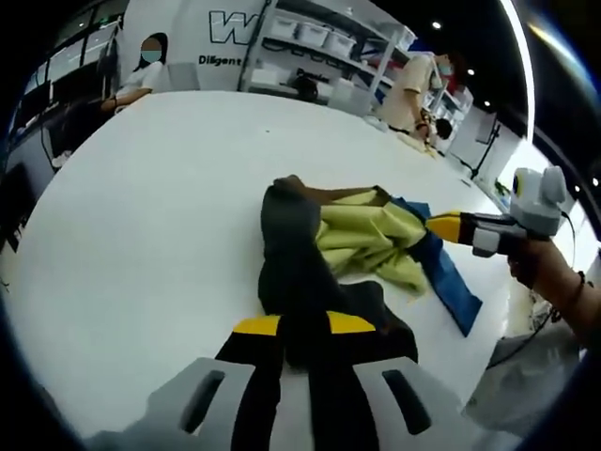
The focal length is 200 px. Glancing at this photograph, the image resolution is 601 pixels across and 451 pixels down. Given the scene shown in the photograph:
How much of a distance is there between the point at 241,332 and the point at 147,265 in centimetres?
14.6

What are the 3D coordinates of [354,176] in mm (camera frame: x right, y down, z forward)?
(109, -110, 427)

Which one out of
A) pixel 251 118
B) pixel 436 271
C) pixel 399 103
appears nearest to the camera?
pixel 436 271

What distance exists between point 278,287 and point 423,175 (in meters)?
0.738

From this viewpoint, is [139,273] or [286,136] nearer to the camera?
[139,273]

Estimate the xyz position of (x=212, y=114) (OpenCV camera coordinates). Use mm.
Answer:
(-347, -416, 603)

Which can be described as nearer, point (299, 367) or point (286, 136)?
point (299, 367)

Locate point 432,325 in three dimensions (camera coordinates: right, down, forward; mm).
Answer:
(150, 118, 179)

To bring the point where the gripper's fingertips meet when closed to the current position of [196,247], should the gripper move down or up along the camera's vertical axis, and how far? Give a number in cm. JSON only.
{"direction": "up", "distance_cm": 2.7}

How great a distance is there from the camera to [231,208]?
24.8 cm

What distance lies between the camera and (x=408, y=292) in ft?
0.691

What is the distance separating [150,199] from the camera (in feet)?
0.716

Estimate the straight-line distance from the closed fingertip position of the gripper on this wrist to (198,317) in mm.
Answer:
92

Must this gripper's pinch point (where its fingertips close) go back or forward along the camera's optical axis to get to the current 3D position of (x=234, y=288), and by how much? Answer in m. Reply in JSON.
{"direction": "forward", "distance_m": 0.044}

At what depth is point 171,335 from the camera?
0.379 feet

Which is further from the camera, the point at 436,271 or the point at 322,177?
the point at 322,177

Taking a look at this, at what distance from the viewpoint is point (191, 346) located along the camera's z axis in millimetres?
116

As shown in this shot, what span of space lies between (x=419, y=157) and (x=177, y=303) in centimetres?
118.7

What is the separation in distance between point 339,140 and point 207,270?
23.98 inches

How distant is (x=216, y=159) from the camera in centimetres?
34.0

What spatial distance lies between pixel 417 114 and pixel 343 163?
115.8 centimetres

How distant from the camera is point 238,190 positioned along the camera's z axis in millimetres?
281

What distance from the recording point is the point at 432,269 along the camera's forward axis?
0.777ft

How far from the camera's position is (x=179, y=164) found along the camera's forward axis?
0.980 ft

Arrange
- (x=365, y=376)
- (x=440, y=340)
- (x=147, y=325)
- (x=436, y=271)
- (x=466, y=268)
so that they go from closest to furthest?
(x=365, y=376), (x=147, y=325), (x=440, y=340), (x=436, y=271), (x=466, y=268)

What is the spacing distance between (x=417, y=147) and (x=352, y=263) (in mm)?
1325

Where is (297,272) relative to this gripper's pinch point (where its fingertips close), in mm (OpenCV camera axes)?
(-3, -19, 7)
